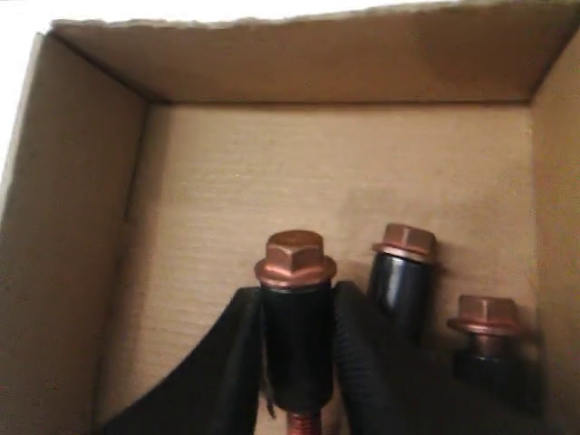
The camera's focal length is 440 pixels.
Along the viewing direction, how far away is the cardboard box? roughly 6.7 inches
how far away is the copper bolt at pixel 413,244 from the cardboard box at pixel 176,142 roughly 3.8 inches
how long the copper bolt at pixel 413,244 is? roughly 0.6 inches
